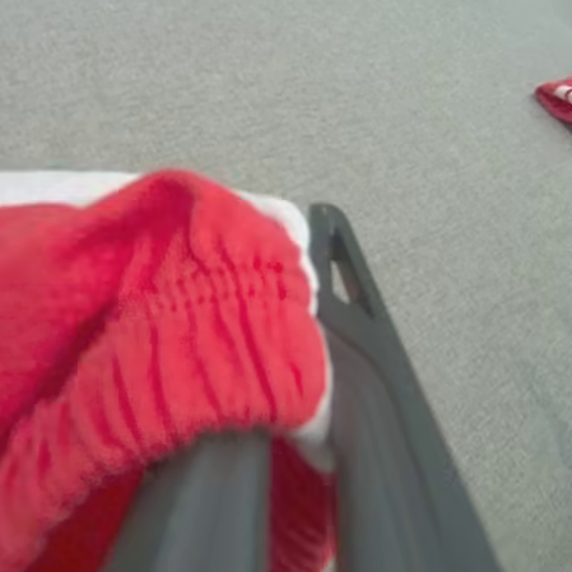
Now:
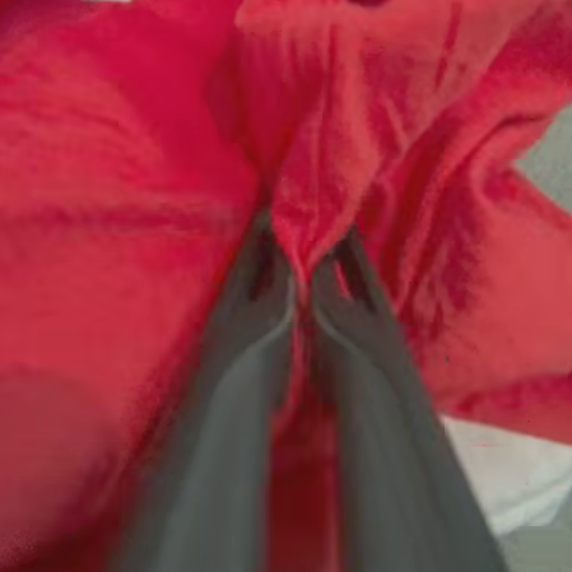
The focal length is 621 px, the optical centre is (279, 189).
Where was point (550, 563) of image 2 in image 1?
out of view
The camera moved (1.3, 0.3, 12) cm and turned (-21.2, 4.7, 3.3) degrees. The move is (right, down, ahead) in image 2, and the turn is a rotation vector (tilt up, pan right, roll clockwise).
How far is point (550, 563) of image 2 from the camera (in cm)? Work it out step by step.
In image 1: out of view, so can't triangulate
Estimated depth ≈ 13.9 cm
